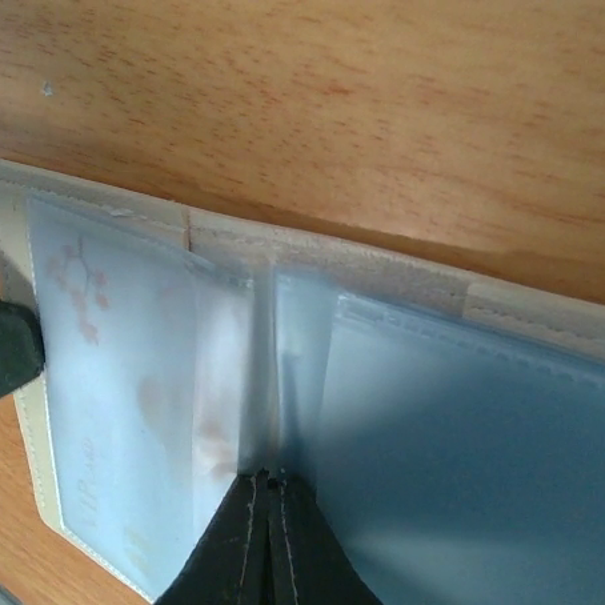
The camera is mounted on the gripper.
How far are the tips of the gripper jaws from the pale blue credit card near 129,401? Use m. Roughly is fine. 0.03 m
